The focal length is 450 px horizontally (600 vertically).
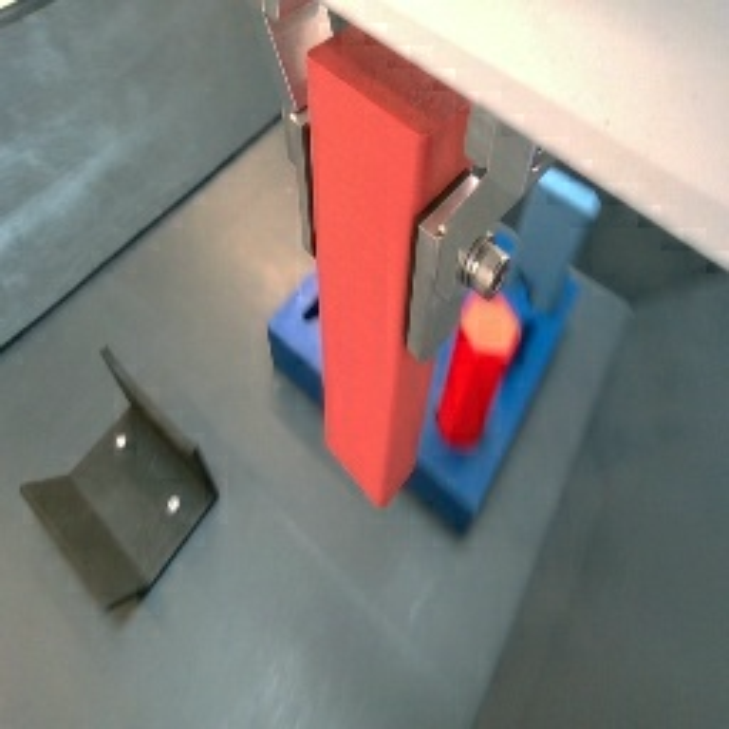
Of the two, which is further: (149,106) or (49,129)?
(149,106)

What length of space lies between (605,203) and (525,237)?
15.0 centimetres

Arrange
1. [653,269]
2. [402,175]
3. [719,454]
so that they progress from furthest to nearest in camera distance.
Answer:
[653,269]
[719,454]
[402,175]

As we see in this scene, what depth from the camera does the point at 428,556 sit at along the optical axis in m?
0.383

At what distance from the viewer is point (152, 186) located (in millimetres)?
554

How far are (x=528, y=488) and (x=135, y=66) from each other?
58.3 cm

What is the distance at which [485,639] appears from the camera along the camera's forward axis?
0.355 metres

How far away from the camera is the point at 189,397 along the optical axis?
17.69 inches

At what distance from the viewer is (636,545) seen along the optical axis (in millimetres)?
325

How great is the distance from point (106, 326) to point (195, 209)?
16.0 centimetres

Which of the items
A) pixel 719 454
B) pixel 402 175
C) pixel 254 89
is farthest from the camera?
pixel 254 89

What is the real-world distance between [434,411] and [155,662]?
0.271 metres

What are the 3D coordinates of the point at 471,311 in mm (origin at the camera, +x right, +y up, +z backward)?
(79, 27, -304)

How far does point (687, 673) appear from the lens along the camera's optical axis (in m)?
0.256

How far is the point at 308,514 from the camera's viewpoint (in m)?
0.399

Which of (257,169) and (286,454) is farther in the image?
(257,169)

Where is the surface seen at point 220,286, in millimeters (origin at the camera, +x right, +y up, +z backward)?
(-157, 68, -514)

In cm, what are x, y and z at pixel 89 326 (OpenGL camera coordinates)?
(-29.4, 3.2, -48.6)

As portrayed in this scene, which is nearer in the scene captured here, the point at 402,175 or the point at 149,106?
the point at 402,175

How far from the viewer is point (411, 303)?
123 millimetres

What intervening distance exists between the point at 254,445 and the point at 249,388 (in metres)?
0.050

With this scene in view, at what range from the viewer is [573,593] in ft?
1.106

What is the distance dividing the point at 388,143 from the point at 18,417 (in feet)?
1.593
